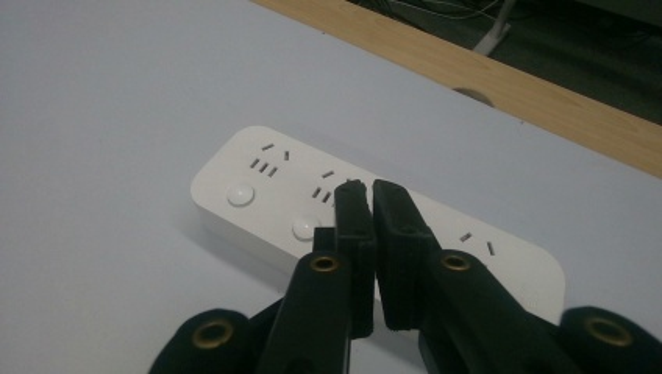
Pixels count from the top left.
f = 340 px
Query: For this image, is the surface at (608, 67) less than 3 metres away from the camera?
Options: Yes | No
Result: Yes
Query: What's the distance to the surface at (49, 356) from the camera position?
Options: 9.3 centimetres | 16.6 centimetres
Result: 16.6 centimetres
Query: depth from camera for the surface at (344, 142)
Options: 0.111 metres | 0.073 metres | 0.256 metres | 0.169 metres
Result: 0.256 metres
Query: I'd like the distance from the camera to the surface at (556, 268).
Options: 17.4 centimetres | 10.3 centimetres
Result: 17.4 centimetres
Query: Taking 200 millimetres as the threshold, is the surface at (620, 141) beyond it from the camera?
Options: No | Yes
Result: Yes
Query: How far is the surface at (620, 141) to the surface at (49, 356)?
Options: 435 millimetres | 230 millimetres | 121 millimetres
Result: 435 millimetres
